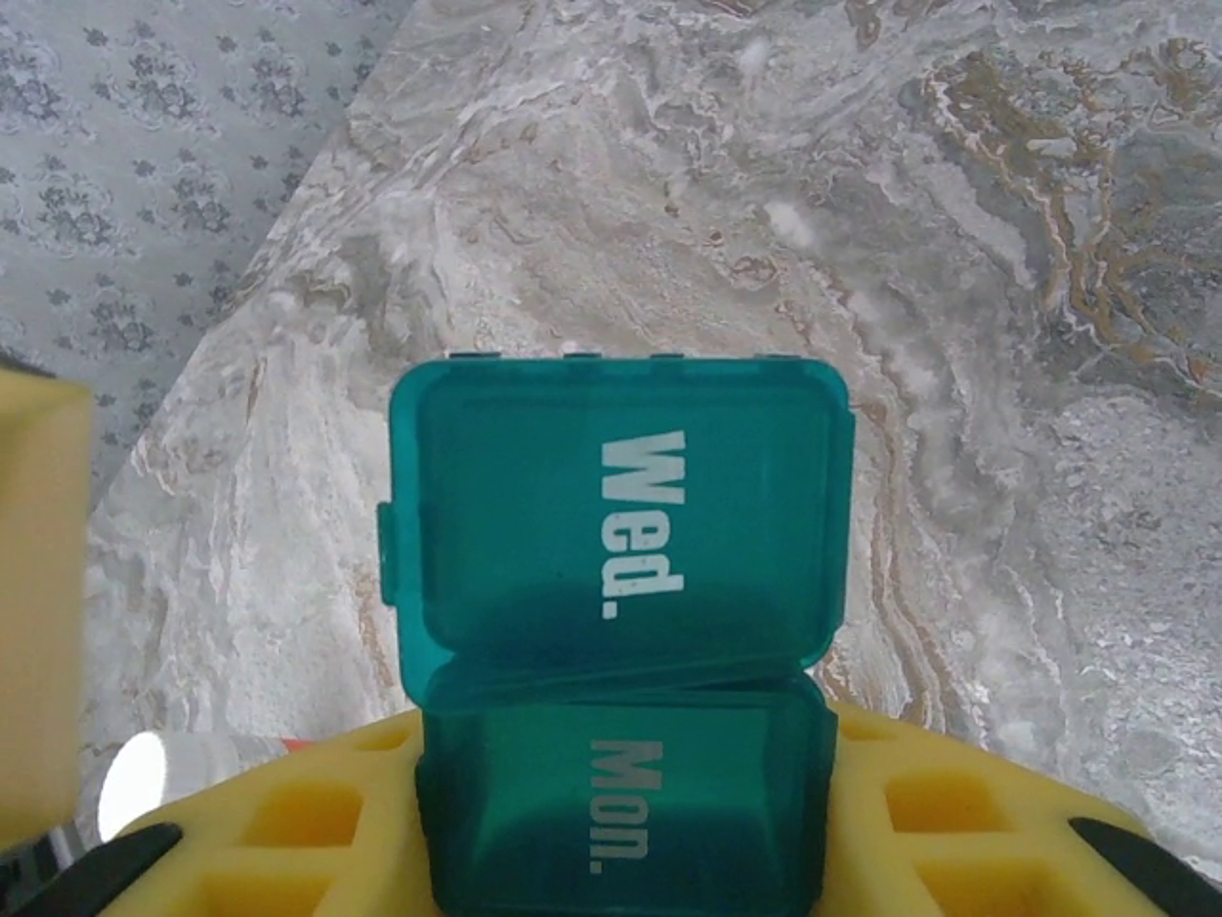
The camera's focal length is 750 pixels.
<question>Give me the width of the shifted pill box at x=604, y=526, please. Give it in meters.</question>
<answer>It measures about 0.031 meters.</answer>
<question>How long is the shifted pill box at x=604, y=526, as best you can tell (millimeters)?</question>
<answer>43 millimeters or so.</answer>
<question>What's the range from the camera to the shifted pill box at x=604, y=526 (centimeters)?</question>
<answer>Looks like 6.8 centimeters.</answer>
